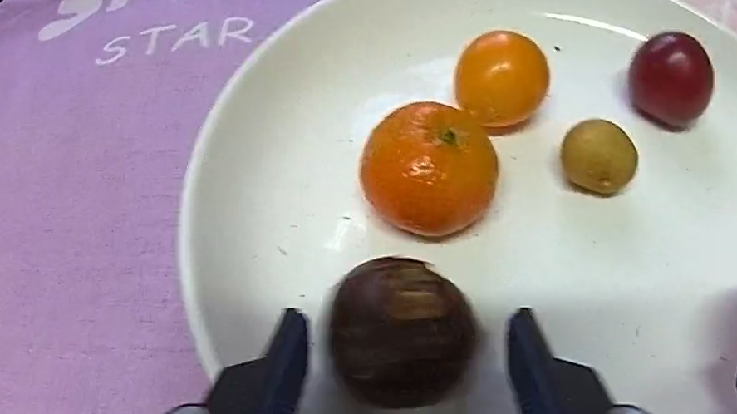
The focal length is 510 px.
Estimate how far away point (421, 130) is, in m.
0.151
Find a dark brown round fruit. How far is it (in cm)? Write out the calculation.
Position in the image: (402, 332)
Opposite edges: (327, 333), (479, 333)
Size in the image = 479 - 327 = 152 px
Physical size ≈ 3.9 cm
Depth = focal length · physical size / size in the image = 510 · 3.9 / 152 = 13.1 cm
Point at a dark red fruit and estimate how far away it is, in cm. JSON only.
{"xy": [672, 80], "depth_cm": 17.9}
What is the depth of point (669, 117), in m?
0.190
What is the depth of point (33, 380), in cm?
13.6
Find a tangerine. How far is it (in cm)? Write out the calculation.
Position in the image: (431, 170)
Opposite edges: (362, 148), (496, 189)
Size in the image = √((496 - 362)² + (189 - 148)²) = 140 px
Physical size ≈ 4.3 cm
Depth = focal length · physical size / size in the image = 510 · 4.3 / 140 = 15.7 cm
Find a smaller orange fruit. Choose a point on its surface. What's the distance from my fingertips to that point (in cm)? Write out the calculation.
Where the fingertips would meet: at (404, 330), depth ≈ 13.1 cm
Smaller orange fruit: at (502, 78), depth ≈ 17.6 cm
Forward = object depth - fingertip depth = 17.6 - 13.1 = 4.5 cm
Right of the fingertips ≈ 3.4 cm
Down from the fingertips ≈ -7.7 cm
Straight-line distance = √(forward² + right² + down²) = √(4.5² + 3.4² + (-7.7)²) = 9.5 cm
